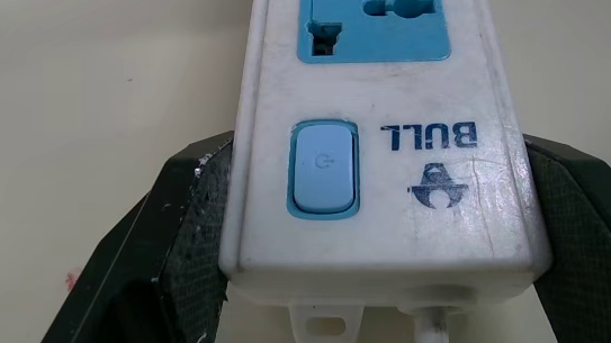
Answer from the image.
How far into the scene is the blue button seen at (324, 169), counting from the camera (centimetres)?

7.6 cm.

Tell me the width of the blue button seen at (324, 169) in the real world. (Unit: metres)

Just about 0.011 m.

